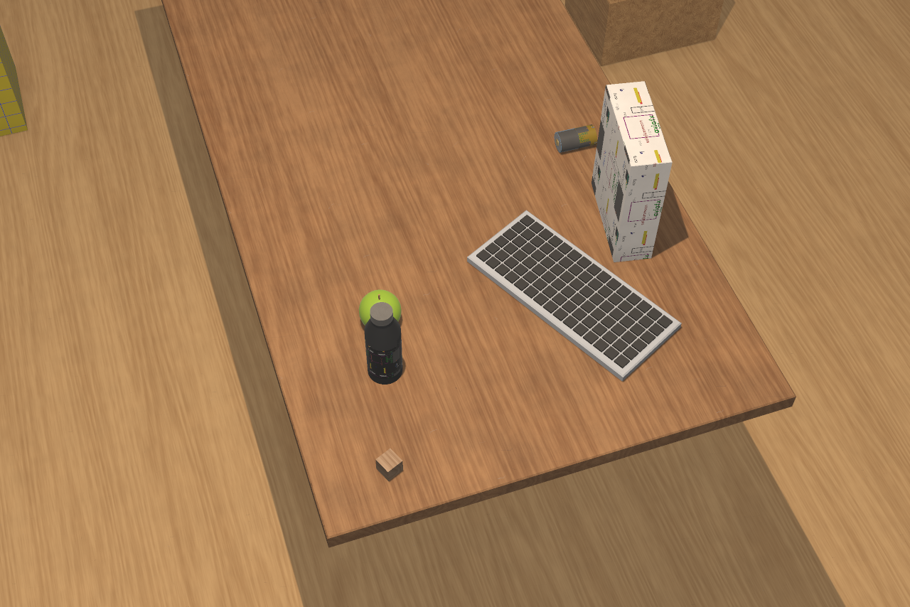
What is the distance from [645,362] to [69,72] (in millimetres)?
2097

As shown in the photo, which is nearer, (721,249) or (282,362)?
(282,362)

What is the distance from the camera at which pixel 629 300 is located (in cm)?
178.4

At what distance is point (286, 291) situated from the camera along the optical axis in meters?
1.808

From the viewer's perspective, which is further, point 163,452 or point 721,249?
point 721,249

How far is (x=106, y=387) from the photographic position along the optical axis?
267.1 centimetres

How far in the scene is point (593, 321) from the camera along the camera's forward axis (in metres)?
1.761

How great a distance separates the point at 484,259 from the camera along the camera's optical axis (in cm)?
182.5

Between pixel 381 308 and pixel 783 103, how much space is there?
1.921 m

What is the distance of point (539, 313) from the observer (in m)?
1.776

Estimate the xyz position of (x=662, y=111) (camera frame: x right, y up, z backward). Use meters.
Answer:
(0.535, 0.495, -3.185)

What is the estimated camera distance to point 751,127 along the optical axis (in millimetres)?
3154

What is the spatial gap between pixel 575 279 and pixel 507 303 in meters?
0.106

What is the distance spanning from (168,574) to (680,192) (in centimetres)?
149.5

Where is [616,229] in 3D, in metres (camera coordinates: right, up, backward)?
(0.235, 0.107, -1.807)

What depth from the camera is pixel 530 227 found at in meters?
1.864

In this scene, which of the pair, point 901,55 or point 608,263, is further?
point 901,55
